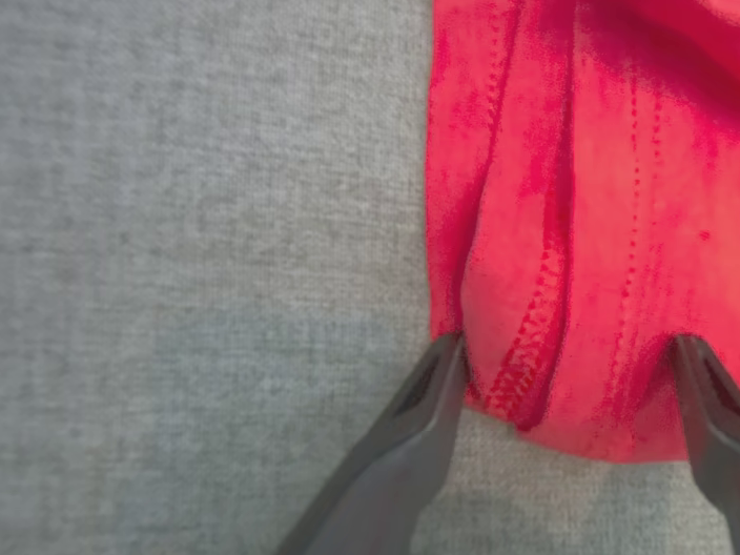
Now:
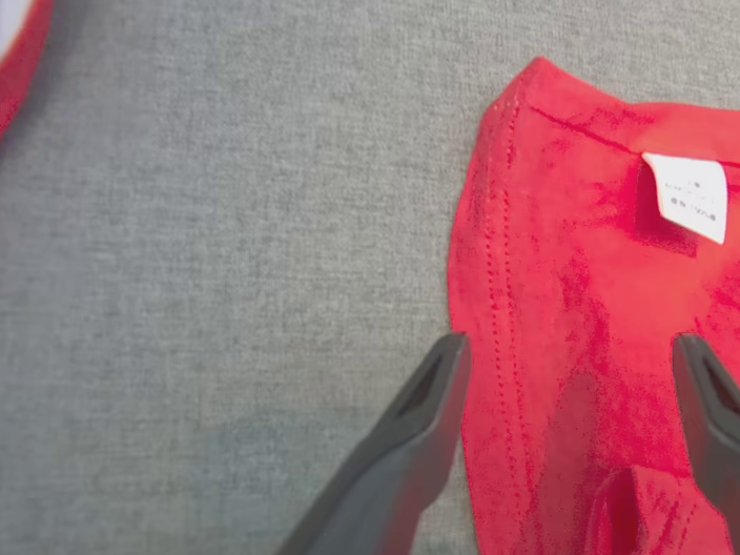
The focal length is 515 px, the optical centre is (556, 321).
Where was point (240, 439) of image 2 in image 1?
[128, 389]
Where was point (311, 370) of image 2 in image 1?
[240, 291]
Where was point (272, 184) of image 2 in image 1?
[190, 1]
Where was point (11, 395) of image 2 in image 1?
out of view
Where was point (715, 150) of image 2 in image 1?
out of view
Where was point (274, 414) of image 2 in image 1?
[182, 354]
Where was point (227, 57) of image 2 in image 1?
out of view
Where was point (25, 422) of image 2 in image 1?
out of view
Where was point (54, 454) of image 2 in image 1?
out of view
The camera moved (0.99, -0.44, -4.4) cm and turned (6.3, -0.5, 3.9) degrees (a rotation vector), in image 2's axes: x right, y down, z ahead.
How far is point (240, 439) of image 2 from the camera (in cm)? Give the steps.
In image 1: (128, 389)
Lens distortion: too large to triangulate
Depth by eye ≈ 12.3 cm
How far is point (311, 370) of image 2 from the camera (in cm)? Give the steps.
In image 1: (240, 291)
Lens distortion: small
With the camera's turn undone = (240, 291) rotated by (-6.3, 0.5, -3.9) degrees = (246, 369)
Disparity in x = 246 - 311 = -65 px
Pixels from centre = 246 - 556 = -310 px
Depth = (focal length * move right - pixels from centre * move ahead) / disparity = (515 * 0.99 - (-310) * (-4.4)) / (-65) = (509.85 - 1364) / (-65) = -854.15 / (-65) = 13.1 cm
